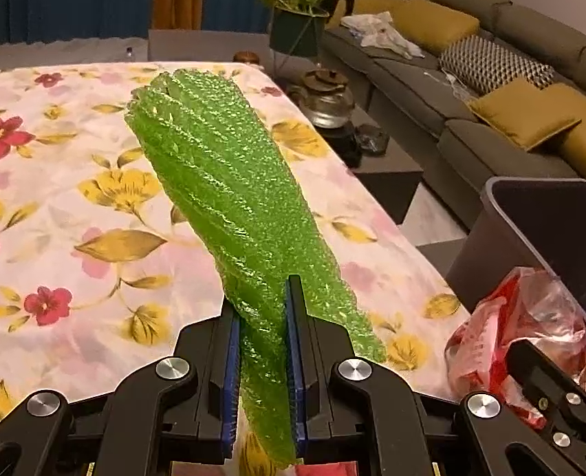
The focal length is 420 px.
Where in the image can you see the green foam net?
(227, 190)

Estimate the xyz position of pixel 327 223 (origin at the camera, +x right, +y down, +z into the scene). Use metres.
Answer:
(0.025, -0.010, 0.306)

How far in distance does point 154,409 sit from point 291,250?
0.197ft

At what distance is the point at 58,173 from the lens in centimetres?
28.6

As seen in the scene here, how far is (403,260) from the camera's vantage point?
289 millimetres

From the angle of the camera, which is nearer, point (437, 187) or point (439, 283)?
point (439, 283)

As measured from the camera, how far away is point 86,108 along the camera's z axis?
36.7cm

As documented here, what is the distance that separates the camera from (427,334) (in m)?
0.241

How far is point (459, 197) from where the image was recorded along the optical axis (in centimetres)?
156.6

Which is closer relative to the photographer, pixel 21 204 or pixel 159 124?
pixel 159 124

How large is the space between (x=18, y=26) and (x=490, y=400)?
335.9 centimetres

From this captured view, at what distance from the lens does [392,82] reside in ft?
6.115

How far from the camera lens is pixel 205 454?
68mm

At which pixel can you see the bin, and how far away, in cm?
(577,232), 37.3 cm

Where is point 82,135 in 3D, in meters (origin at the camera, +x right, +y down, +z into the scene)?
(-0.187, -0.088, 0.332)

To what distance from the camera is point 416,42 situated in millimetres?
2345

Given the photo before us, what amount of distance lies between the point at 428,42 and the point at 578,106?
1102 mm

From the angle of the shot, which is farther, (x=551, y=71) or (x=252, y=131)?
(x=551, y=71)

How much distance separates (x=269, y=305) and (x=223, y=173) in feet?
0.121
